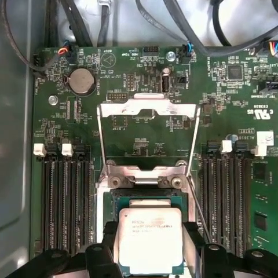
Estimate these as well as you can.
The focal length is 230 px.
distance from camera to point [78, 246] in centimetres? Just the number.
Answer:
17.3
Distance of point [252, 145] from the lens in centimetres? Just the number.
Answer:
18.1
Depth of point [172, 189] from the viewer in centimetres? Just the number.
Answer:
16.9
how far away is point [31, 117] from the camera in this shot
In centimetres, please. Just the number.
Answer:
18.3
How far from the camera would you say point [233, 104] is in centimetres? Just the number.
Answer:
18.3
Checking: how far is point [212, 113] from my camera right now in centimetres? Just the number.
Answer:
18.3
